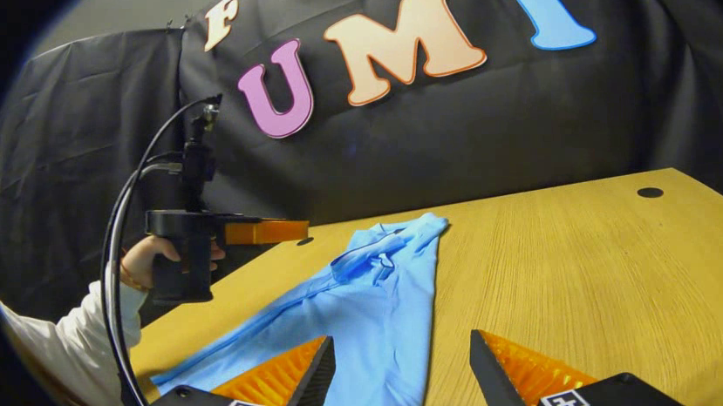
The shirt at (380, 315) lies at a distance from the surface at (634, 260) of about 12.7 in.
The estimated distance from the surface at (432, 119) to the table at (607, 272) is 20.5 in.
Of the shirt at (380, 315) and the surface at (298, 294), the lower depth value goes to the shirt at (380, 315).
